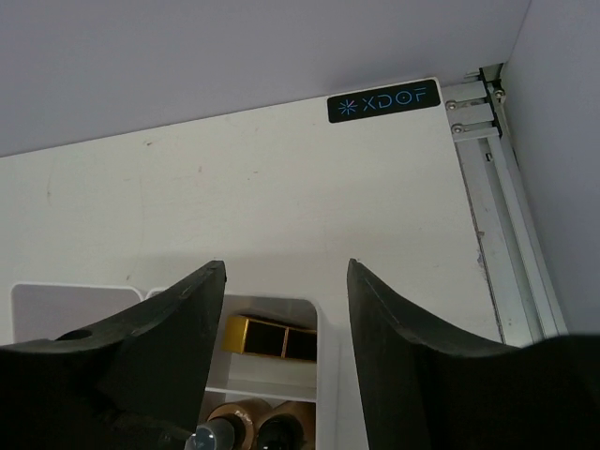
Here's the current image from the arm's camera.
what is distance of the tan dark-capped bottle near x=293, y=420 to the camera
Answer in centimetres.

20.4 centimetres

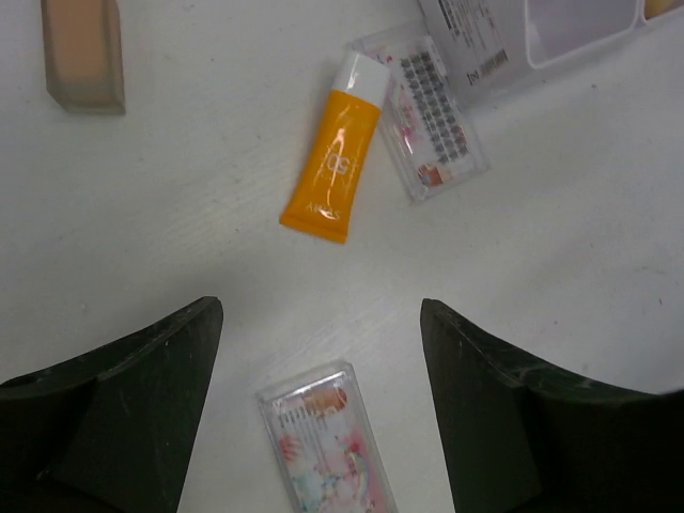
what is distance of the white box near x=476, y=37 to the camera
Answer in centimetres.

26.8 centimetres

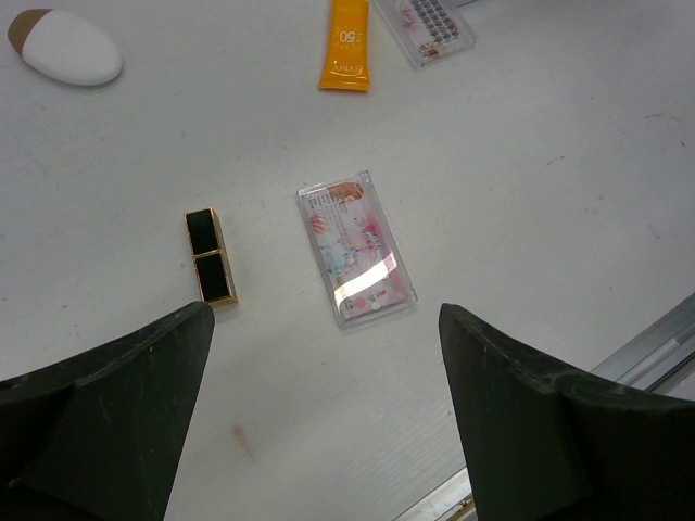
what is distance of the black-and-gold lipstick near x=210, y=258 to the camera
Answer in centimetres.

32.1 centimetres

